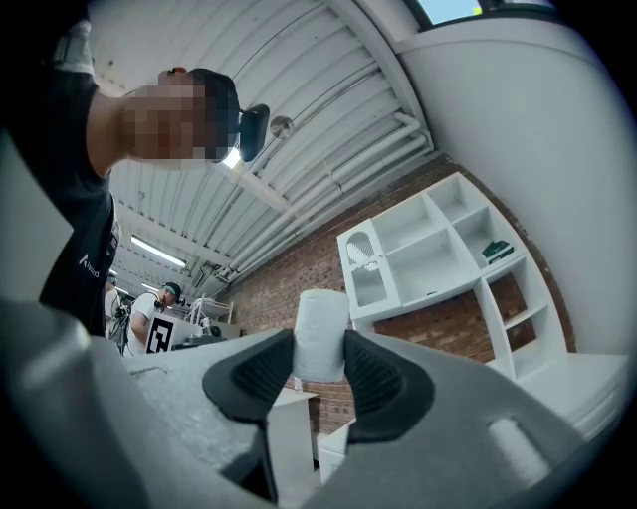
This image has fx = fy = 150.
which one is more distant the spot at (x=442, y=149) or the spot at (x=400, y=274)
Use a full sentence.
Of the spot at (x=442, y=149) and the spot at (x=400, y=274), the one sitting further away is the spot at (x=442, y=149).
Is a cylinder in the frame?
yep
